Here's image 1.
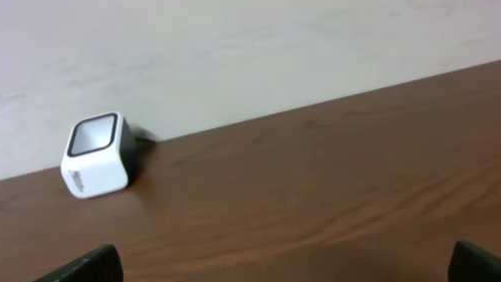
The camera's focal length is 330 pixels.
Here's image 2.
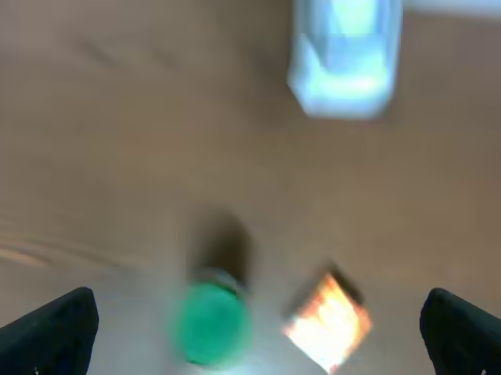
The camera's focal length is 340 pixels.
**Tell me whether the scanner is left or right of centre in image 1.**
left

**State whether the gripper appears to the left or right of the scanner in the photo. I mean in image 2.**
left

